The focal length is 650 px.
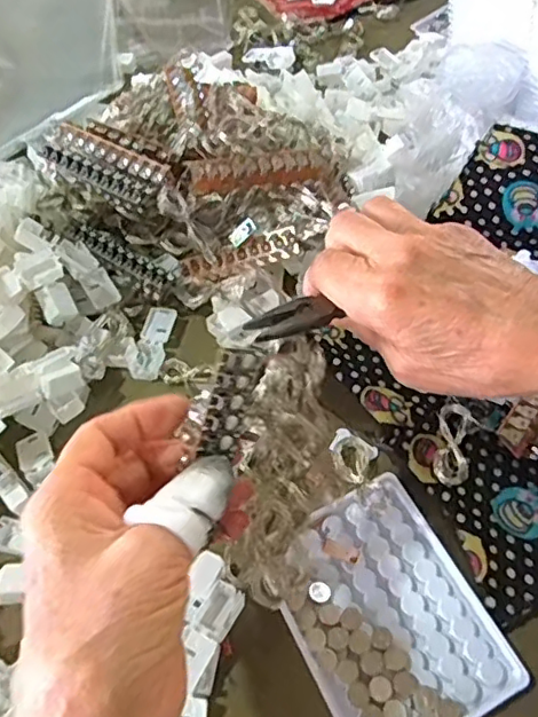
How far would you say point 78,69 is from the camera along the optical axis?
26.27 inches

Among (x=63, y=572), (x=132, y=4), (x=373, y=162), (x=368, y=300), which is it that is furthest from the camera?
(x=132, y=4)

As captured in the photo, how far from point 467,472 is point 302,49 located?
0.481 meters

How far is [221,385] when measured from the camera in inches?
10.68

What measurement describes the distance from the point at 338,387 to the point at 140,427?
0.170 metres

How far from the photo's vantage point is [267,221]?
48.2 centimetres

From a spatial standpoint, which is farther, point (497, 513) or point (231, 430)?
point (497, 513)

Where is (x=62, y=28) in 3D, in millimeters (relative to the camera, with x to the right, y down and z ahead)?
(-220, -354, 702)

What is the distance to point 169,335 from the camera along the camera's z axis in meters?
0.467

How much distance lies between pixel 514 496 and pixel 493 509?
0.050ft

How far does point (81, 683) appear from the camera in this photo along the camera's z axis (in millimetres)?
203

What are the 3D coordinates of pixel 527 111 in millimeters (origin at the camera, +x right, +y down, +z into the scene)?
(199, -191, 484)

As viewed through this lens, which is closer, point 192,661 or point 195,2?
point 192,661

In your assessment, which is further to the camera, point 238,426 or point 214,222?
point 214,222

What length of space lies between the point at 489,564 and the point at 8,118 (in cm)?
58.3

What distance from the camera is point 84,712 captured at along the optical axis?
20.3cm

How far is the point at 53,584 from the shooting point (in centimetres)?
22.2

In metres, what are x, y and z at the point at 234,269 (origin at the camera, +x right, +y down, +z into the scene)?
(-0.025, -0.064, 0.463)

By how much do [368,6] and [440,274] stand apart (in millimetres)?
554

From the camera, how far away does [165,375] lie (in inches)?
17.70

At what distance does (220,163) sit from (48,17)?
0.390 meters

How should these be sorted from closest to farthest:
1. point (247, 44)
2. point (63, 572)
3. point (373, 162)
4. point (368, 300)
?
point (63, 572)
point (368, 300)
point (373, 162)
point (247, 44)

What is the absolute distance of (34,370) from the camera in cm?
41.1
